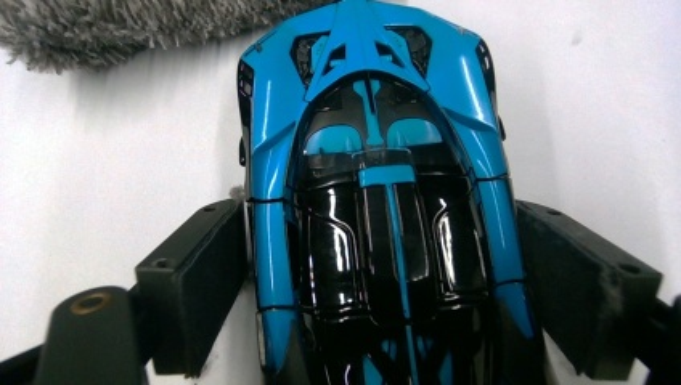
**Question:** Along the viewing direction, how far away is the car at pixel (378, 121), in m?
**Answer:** Around 0.085 m.

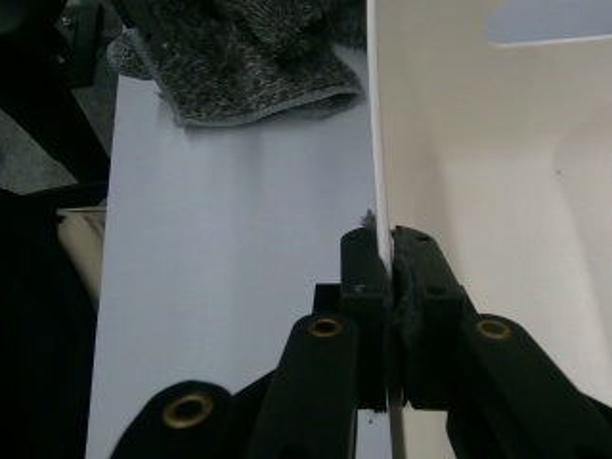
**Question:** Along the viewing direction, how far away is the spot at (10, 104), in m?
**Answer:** Around 0.432 m.

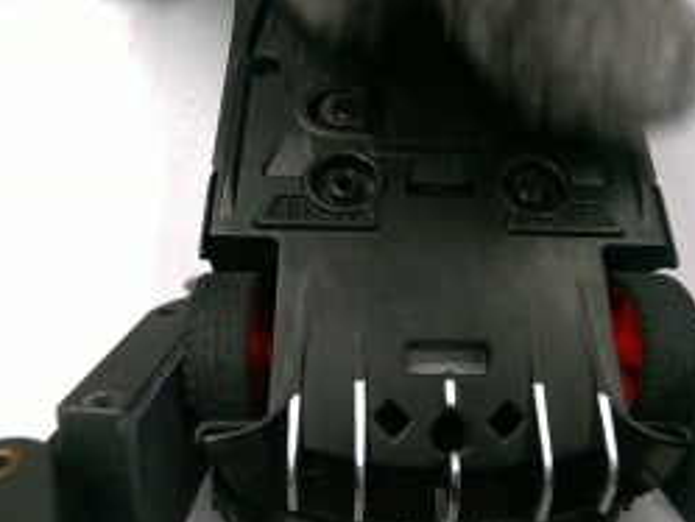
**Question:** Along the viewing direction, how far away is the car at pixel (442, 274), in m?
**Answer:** Around 0.074 m.

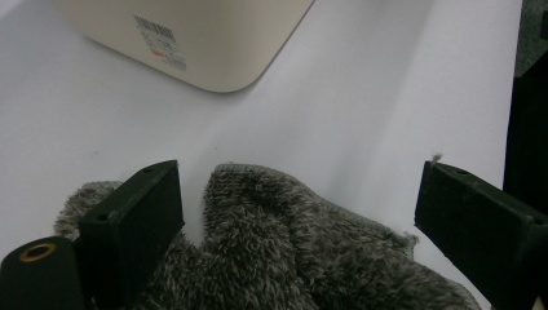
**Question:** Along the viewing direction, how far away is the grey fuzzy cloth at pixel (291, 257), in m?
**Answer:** Around 0.111 m.

